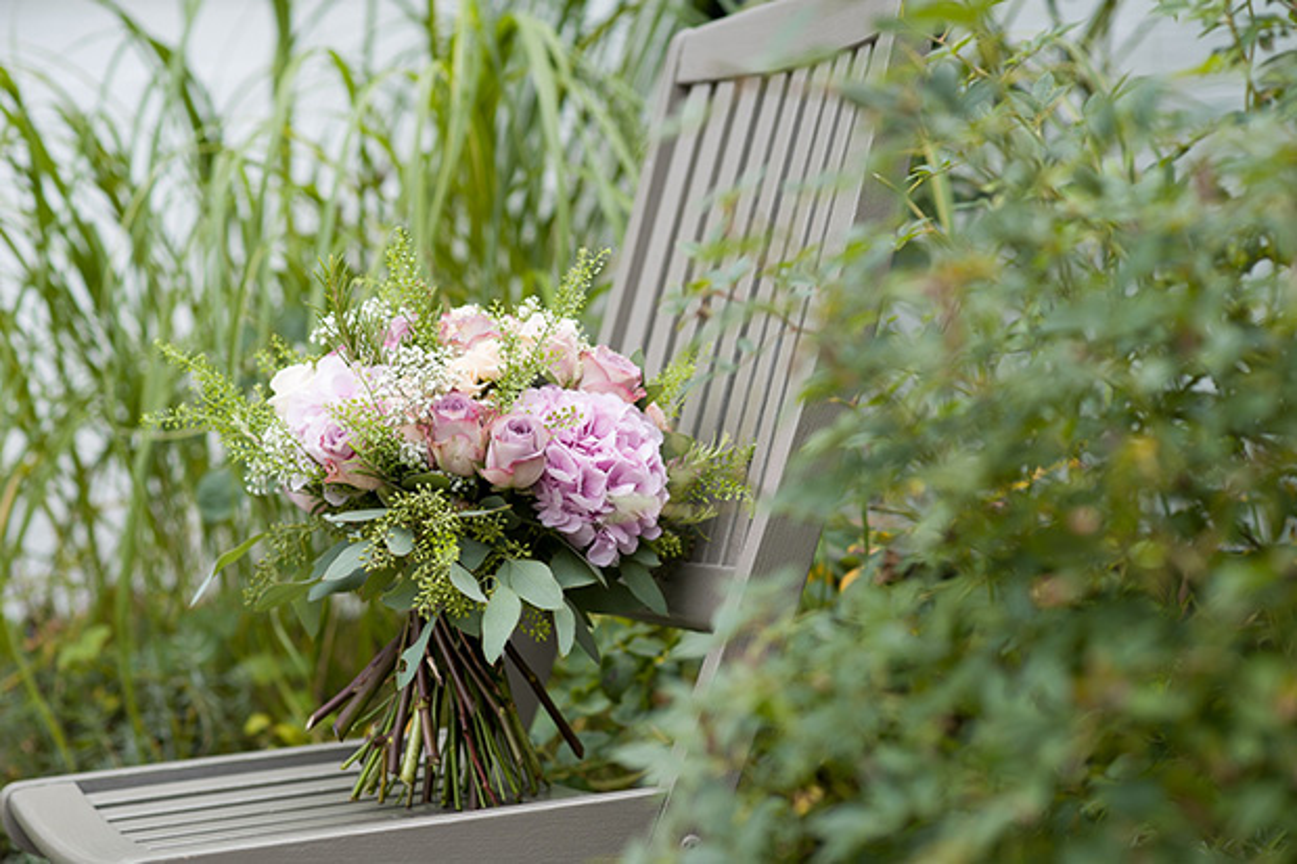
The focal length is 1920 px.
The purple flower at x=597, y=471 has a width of 0.13 metres.
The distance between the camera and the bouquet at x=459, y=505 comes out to 1.40 metres.
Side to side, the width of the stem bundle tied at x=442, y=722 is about 0.19 metres.
